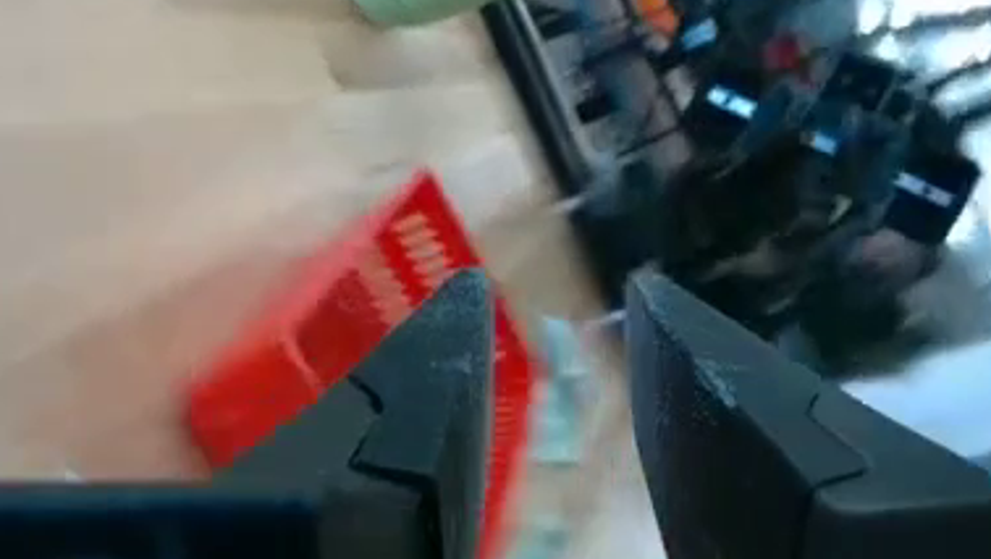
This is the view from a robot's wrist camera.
| the red basket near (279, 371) L-R distance from jaws | 7 cm left. |
| measured depth of the red basket | 24 cm. |
